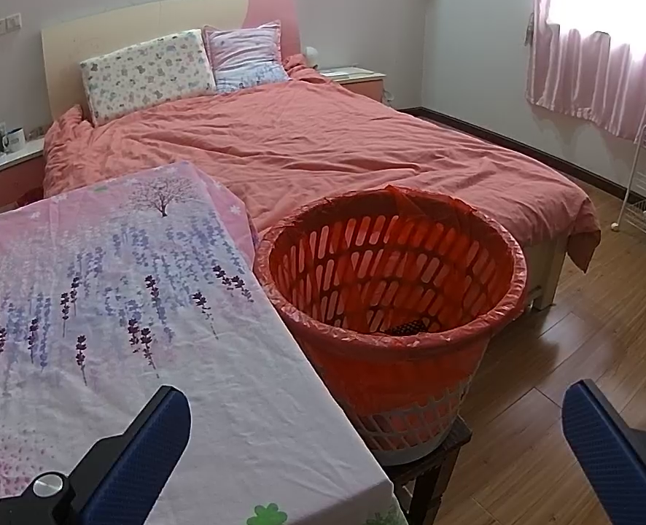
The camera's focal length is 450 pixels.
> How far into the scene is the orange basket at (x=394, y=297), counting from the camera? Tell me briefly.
Somewhere near 58.1 cm.
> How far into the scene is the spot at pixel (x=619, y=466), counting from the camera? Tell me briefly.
Somewhere near 7.0 cm.
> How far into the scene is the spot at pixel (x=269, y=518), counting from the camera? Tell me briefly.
Somewhere near 20.2 cm.
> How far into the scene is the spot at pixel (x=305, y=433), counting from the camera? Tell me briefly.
Somewhere near 24.8 cm.
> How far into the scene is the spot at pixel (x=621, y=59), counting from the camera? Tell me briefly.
Somewhere near 164.4 cm.
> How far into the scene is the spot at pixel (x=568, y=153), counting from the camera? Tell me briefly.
Somewhere near 219.7 cm.
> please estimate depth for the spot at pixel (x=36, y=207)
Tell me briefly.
Depth: 53.7 cm.
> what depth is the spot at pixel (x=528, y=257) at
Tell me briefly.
I'd say 116.0 cm.
